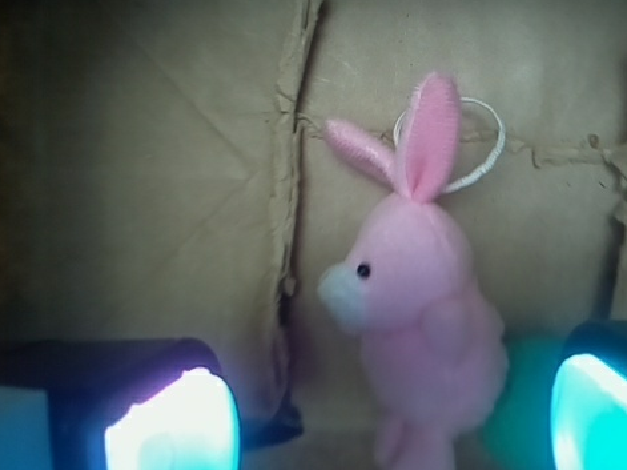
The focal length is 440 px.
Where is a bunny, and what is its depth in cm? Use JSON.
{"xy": [405, 292], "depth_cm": 10.7}
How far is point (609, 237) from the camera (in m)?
0.134
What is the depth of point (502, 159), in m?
0.134
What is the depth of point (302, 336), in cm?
13.9
